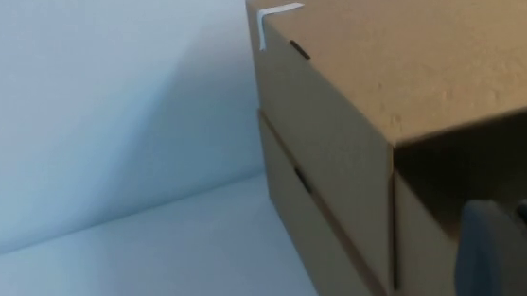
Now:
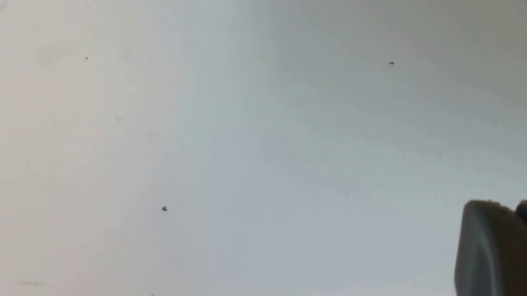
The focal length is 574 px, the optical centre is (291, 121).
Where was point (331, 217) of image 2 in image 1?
out of view
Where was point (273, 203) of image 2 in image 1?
out of view
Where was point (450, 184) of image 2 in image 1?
out of view
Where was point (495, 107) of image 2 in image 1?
out of view
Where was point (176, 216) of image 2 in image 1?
out of view
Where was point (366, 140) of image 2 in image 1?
out of view
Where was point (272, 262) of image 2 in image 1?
out of view
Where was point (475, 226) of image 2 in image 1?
on the gripper
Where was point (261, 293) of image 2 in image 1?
out of view
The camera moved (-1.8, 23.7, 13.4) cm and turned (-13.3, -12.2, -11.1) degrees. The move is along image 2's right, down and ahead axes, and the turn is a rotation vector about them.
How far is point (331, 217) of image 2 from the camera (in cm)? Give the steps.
In image 1: out of view, so can't triangulate
Depth ≈ 28.4 cm
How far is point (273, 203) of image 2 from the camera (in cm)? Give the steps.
In image 1: out of view, so can't triangulate
Depth ≈ 29.3 cm
